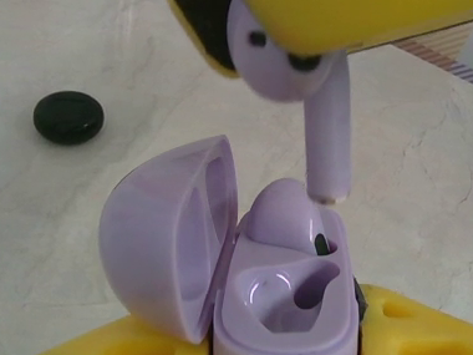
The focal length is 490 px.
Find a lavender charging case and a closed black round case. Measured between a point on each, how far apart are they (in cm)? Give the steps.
Lavender charging case: at (278, 341), depth ≈ 6.0 cm
Closed black round case: at (66, 117), depth ≈ 35.6 cm
Offset in the image plane ≈ 16.1 cm
Depth offset = 35.6 - 6.0 = 29.6 cm
Total distance = √(offset in the image plane² + depth offset²) = √(16.1² + 29.6²) = 33.7 cm
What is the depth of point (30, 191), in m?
0.32
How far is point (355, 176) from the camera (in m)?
0.42
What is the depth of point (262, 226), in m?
0.08
